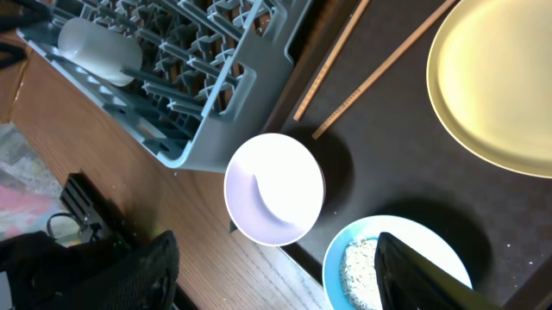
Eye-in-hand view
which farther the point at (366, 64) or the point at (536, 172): the point at (366, 64)
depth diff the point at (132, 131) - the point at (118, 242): -10.9 centimetres
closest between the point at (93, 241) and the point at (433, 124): the point at (433, 124)
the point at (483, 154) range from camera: 24.6 centimetres
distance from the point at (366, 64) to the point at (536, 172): 17.9 centimetres
